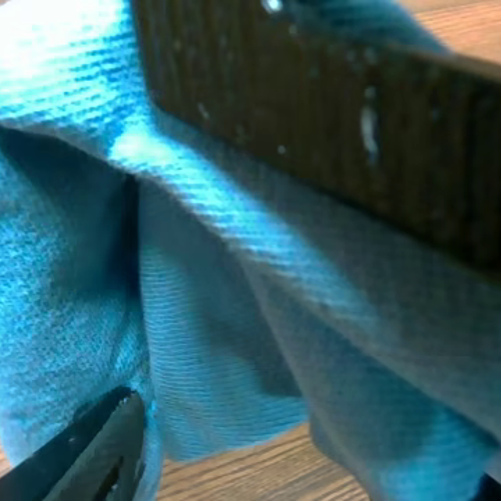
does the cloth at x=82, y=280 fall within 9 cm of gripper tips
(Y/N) Y
